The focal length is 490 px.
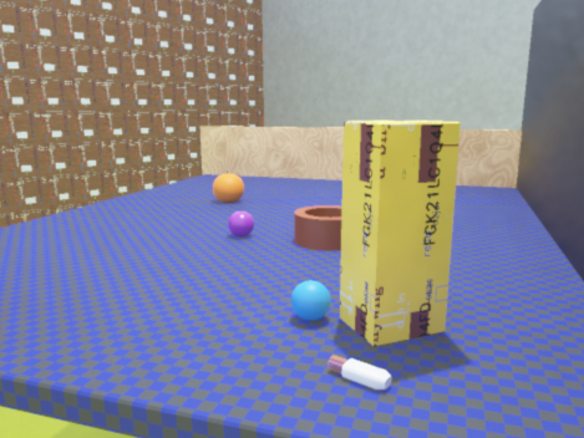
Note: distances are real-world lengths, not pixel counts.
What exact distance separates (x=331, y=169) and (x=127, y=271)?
90.7 centimetres

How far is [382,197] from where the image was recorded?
0.410 m

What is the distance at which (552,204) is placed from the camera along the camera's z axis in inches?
32.44

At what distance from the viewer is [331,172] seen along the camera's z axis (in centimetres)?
146.3

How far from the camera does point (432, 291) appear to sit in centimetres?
45.1

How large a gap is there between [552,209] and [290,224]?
449 millimetres

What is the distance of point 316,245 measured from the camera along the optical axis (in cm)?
73.9

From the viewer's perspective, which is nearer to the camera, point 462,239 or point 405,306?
point 405,306

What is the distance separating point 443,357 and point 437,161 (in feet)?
0.556

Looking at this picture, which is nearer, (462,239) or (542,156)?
(462,239)

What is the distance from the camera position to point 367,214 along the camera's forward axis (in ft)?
1.405

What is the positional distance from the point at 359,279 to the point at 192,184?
3.275 feet

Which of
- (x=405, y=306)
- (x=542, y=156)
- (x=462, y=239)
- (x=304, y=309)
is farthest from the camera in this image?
(x=542, y=156)

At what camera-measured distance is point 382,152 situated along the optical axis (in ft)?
1.316

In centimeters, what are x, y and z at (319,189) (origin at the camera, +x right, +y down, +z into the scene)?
(7.3, -7.7, 128.9)

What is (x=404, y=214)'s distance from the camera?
1.383ft

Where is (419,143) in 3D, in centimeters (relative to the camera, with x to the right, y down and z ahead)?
(10.7, -6.3, 41.2)
